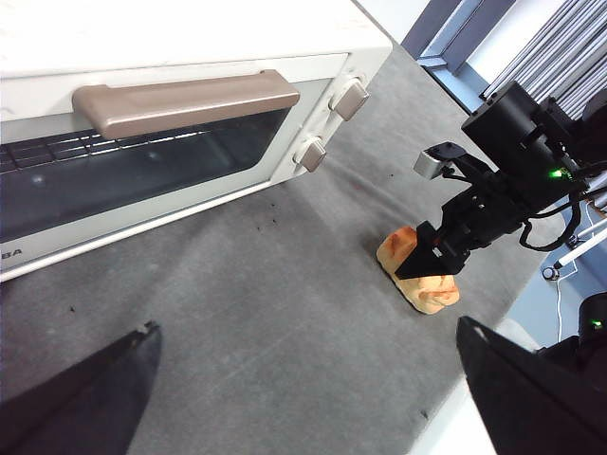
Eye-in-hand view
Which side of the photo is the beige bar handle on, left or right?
left
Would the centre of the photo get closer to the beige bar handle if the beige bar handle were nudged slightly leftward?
no
